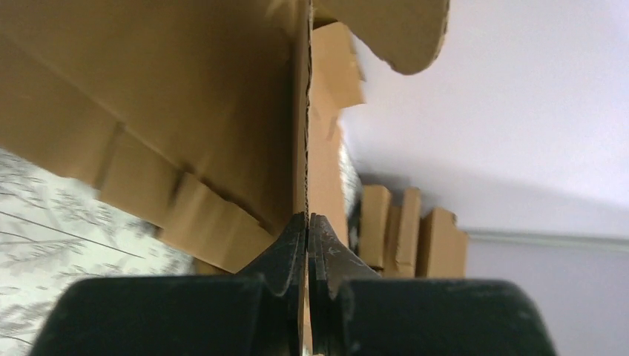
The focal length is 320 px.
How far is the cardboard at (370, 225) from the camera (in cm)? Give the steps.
Real size ≈ 5.9 cm
Opposite edges: (360, 225), (386, 227)
Apparent size = √((386 - 360)² + (227 - 225)²) = 26 px
Depth = focal length · real size / apparent size = 320 · 5.9 / 26 = 72.6 cm
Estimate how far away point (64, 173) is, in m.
0.18
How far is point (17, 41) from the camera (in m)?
0.17
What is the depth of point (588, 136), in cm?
55.1
